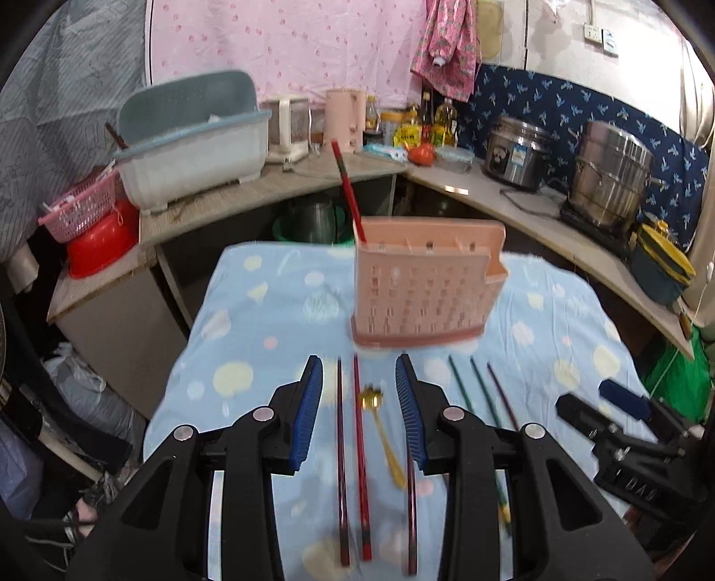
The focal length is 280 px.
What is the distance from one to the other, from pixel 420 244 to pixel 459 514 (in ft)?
0.986

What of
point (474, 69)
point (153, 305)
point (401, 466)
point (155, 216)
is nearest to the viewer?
point (401, 466)

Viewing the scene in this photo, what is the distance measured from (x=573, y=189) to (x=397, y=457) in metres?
0.909

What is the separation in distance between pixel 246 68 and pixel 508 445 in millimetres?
979

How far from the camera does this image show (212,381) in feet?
0.930

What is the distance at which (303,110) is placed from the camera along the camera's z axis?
0.721m

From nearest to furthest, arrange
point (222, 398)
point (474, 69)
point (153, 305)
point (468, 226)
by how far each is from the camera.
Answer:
point (222, 398) → point (468, 226) → point (153, 305) → point (474, 69)

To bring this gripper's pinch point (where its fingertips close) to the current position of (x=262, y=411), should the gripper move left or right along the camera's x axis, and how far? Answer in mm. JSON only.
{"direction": "left", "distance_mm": 29}

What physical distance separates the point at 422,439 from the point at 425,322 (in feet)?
0.840

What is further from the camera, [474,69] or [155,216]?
[474,69]

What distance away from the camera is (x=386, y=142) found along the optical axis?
3.325 feet

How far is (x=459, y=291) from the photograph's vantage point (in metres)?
0.294

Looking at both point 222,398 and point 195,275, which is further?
point 195,275

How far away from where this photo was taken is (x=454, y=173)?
0.902m

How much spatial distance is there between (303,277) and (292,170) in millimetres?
434

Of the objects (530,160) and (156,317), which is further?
(530,160)

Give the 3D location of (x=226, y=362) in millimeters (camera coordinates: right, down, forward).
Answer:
(-164, 89, 306)

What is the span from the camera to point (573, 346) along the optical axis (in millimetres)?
335

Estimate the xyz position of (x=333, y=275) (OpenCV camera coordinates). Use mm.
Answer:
(-38, -24, 423)

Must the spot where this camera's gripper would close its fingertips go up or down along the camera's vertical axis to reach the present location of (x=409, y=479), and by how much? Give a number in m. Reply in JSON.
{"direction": "down", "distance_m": 0.147}

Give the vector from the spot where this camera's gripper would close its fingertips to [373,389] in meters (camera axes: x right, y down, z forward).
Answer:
(0.017, 0.074, 0.158)

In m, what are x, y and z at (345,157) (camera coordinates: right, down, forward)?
(-0.042, -0.443, 0.842)

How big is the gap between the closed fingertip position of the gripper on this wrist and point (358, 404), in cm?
17.4

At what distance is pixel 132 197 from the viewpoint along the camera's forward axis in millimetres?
442

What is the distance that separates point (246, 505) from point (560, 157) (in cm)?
135.1

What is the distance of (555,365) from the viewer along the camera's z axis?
1.016 feet

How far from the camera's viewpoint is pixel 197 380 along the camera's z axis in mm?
280
